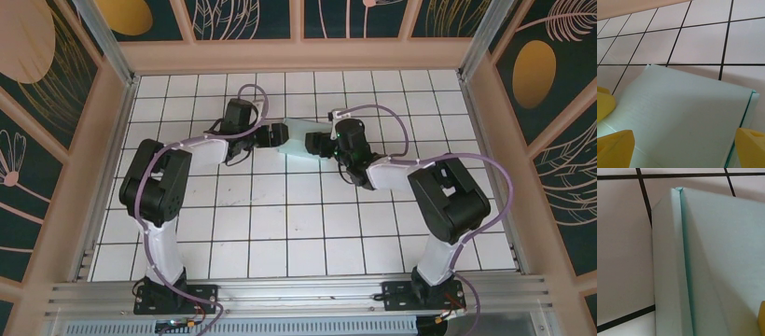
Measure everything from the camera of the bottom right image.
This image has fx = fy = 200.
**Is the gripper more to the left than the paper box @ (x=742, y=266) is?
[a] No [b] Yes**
b

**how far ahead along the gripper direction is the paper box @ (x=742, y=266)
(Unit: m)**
0.020 meters

